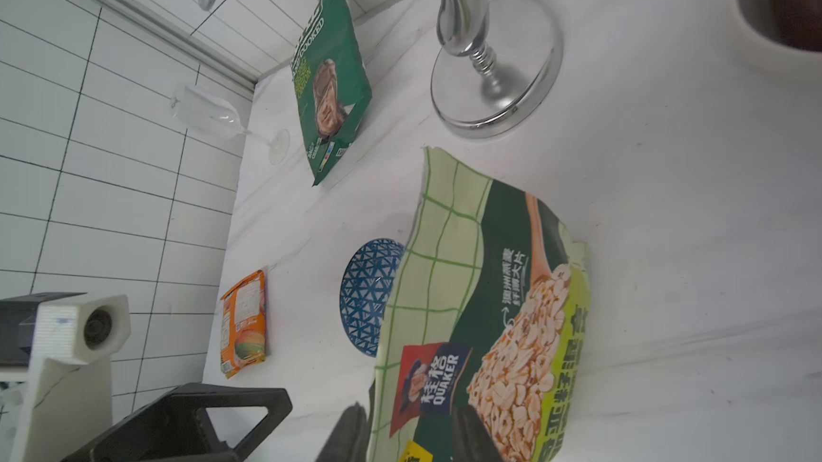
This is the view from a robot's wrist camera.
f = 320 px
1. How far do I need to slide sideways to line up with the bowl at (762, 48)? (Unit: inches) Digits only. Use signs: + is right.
8.4
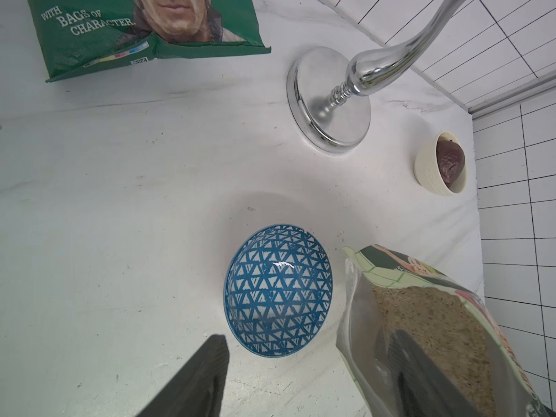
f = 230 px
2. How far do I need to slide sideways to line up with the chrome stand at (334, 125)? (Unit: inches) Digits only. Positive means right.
2.2
